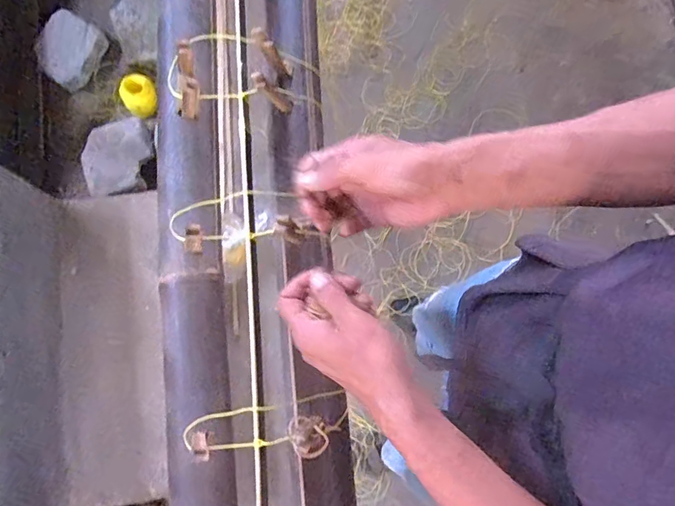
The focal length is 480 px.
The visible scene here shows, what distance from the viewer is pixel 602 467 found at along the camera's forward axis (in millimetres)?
273

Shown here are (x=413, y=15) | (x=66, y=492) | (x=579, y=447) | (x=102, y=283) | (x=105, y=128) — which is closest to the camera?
(x=579, y=447)

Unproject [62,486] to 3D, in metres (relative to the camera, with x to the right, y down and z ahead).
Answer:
(-0.583, 0.495, 0.973)

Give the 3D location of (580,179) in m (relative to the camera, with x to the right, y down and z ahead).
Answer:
(0.171, -0.051, 0.344)

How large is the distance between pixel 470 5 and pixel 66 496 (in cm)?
176.1

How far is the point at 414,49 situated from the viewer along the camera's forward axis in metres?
1.505

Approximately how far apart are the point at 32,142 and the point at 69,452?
0.863 m

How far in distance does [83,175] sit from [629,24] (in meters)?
1.757

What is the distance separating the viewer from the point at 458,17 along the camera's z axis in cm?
157.3

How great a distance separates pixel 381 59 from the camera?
1482 millimetres

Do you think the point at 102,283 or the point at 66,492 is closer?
the point at 66,492

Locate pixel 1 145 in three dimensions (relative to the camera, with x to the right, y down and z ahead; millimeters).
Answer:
(-910, -288, 1285)

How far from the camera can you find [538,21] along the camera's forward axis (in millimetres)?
1581

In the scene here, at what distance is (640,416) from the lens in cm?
25.4

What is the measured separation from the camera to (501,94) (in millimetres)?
1618

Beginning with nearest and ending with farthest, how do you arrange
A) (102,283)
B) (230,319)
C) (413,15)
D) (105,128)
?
(230,319) < (102,283) < (105,128) < (413,15)

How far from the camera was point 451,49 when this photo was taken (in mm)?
1556

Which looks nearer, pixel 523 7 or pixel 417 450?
pixel 417 450

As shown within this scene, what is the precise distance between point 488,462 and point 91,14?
5.283 ft

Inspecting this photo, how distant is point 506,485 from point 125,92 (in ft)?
4.574

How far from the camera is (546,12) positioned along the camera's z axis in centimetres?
158.1

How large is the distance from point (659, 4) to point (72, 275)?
192.7 cm

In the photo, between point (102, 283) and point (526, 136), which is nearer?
point (526, 136)
